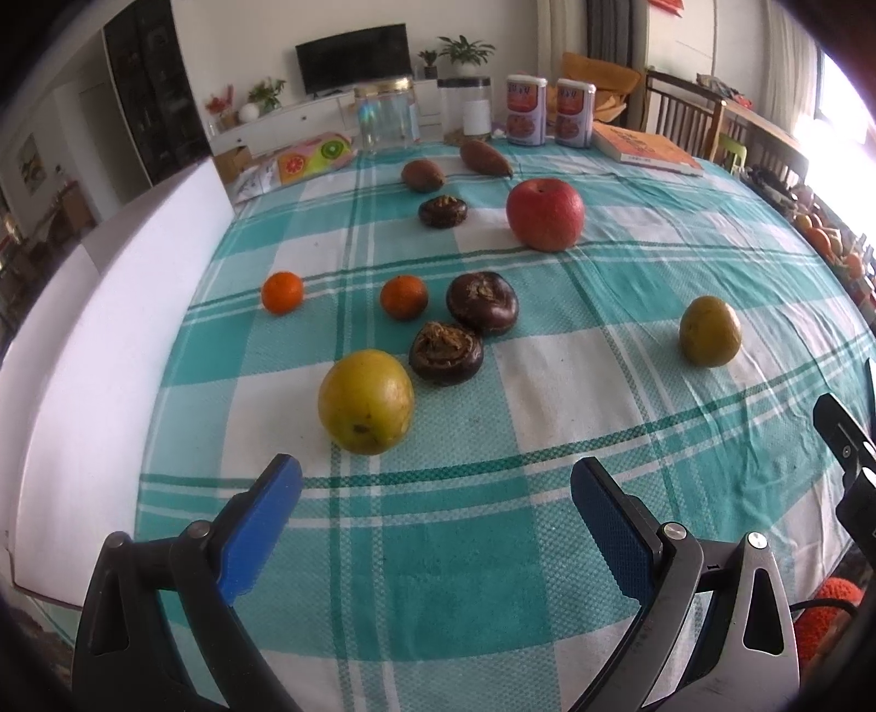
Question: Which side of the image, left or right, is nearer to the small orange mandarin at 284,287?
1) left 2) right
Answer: 1)

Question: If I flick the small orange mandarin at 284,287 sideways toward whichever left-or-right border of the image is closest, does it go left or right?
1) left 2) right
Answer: 1)

